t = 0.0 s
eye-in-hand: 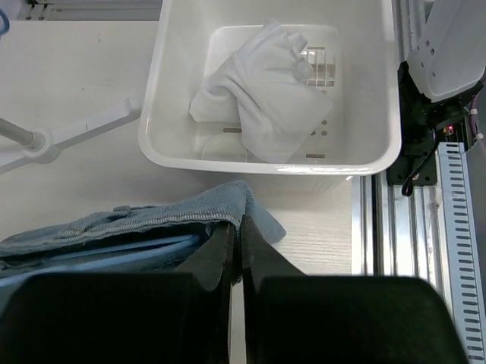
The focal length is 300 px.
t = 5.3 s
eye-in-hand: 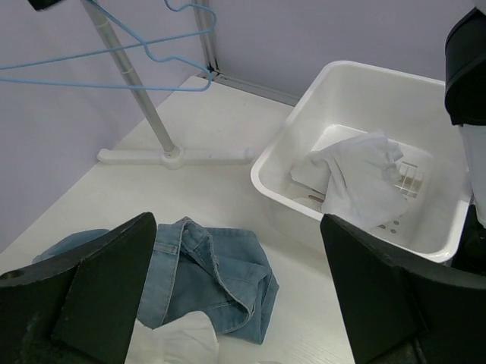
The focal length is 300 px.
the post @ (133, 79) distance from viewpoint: 19.5 inches.
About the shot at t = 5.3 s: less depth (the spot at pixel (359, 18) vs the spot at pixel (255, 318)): The spot at pixel (255, 318).
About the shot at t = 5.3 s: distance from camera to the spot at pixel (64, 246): 19.9 inches.
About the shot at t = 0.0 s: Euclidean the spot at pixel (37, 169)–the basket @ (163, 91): 12.5 inches.
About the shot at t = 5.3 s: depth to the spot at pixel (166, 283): 16.1 inches.
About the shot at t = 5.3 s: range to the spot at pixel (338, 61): 22.7 inches.
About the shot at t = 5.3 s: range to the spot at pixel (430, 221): 17.8 inches.
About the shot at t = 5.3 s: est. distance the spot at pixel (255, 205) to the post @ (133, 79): 12.6 inches.
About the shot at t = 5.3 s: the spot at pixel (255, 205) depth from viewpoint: 23.6 inches.
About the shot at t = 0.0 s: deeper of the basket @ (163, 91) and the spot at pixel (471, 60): The basket @ (163, 91).
